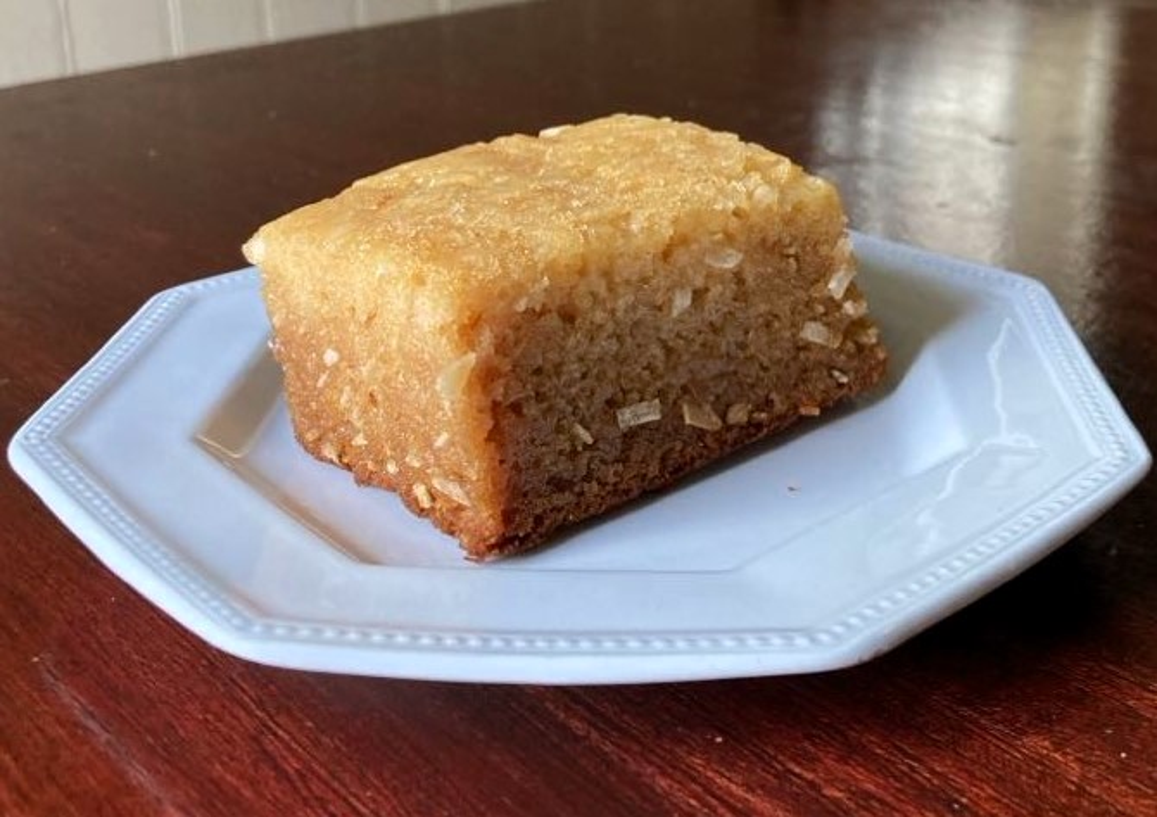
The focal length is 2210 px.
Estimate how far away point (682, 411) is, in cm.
32.4
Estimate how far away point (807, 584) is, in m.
0.278
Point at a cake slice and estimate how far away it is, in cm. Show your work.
Position in the image: (562, 318)
Edge pixels: (277, 354), (852, 277)
Apparent size = sqrt((852 - 277)**2 + (354 - 277)**2) = 580 px
Real size ~ 8.3 cm
Distance = focal length * real size / apparent size = 2210 * 8.3 / 580 = 31.6 cm
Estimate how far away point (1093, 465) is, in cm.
29.6
